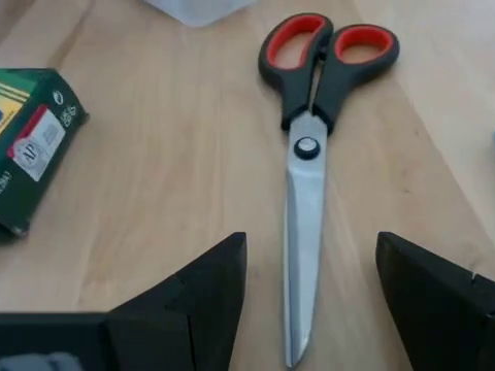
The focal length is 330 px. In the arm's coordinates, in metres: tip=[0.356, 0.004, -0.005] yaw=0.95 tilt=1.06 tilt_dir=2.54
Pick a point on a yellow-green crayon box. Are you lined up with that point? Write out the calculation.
Yellow-green crayon box: at (17, 114)
Spot straight below the gripper: (310, 249)
Gap right in the picture ≈ -0.108 m
Gap up in the picture ≈ 0.044 m
Picture right, in the arm's axes = (cos(yaw), sin(yaw)) = (cos(0.95), sin(0.95)) = (0.582, 0.813)
Picture up, in the arm's axes = (-sin(yaw), cos(yaw)) = (-0.813, 0.582)
Move = gap right × picture right + gap up × picture up = -0.108 × (0.582, 0.813) + 0.044 × (-0.813, 0.582) = (-0.099, -0.062) m
Target = tip + move = (0.356, 0.004) + (-0.099, -0.062) = (0.257, -0.058) m
Distance to move = √((-0.099)² + (-0.062)²) = 0.117 m
Lined up (within 0.02 m)? 0.117 ≥ 0.02, so no
